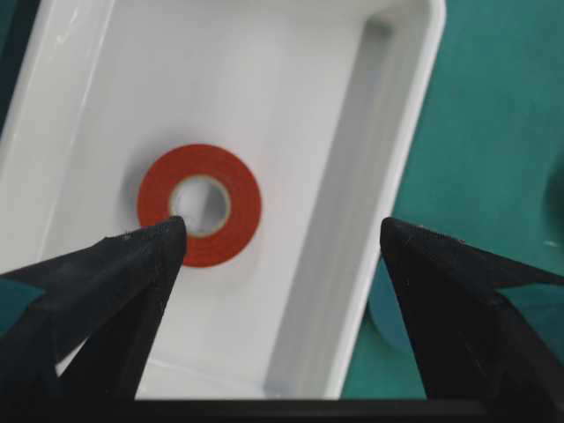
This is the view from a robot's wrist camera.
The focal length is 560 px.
Is point (x=319, y=249) or point (x=421, y=348) the nearer one?
A: point (x=421, y=348)
B: point (x=319, y=249)
A: point (x=421, y=348)
how far away is the tape at (x=199, y=204) from the camera in this shot
A: 34.4 cm
B: 19.4 cm
C: 61.2 cm
D: 10.9 cm
A: 34.4 cm
Tell me the distance from the viewpoint to point (x=427, y=275).
A: 26.3 cm
B: 12.6 cm
C: 37.9 cm
D: 18.2 cm
B: 12.6 cm
Estimate how far from the lens point (x=104, y=245) is.
A: 21.0 cm
B: 13.2 cm
B: 13.2 cm
How much distance separates the camera from point (x=331, y=285)?
A: 33.6 cm
B: 20.9 cm
C: 54.2 cm
D: 87.3 cm
A: 33.6 cm
What distance separates point (x=498, y=402) from the camera?
A: 13.2 cm
B: 9.4 cm
B: 9.4 cm
